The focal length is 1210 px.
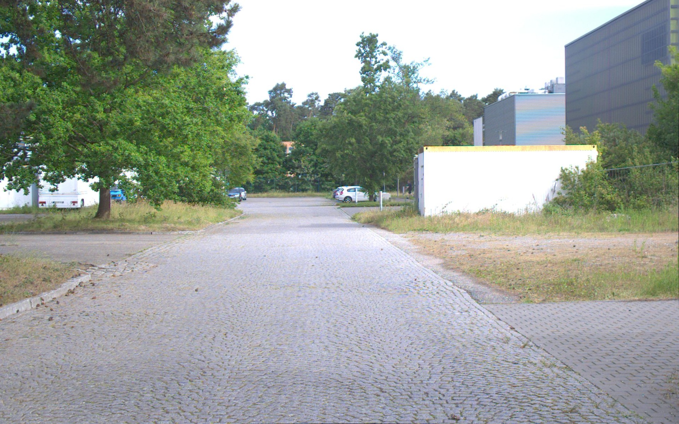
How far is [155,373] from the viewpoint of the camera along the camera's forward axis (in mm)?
9810

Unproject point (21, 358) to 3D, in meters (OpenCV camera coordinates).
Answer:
(-2.90, 1.37, 11.12)

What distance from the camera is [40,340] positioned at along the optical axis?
40.4 feet

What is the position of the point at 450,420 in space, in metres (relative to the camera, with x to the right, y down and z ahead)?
(0.73, 1.38, 7.90)

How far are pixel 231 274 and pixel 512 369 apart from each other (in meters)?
11.5

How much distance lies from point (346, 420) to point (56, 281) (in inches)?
442

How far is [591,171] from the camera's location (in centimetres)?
4221

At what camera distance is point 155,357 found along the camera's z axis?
10.8m

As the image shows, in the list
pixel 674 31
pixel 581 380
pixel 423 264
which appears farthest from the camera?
pixel 674 31

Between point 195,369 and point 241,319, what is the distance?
3.67m

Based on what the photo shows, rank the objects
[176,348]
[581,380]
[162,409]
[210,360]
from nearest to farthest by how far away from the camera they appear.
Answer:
[162,409] → [581,380] → [210,360] → [176,348]

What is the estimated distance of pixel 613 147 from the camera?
141 ft

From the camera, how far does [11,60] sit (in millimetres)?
40795

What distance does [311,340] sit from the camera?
11.9 meters

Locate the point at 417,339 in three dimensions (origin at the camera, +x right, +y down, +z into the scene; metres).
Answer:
(0.78, 1.28, 11.89)

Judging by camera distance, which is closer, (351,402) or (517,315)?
(351,402)

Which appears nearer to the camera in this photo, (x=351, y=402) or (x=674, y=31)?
(x=351, y=402)

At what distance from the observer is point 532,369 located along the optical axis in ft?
32.8

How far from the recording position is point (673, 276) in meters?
19.0

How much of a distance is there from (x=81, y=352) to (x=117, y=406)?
2.95 meters

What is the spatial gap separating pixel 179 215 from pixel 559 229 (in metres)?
15.2

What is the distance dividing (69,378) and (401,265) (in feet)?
44.6

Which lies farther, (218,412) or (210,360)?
(210,360)
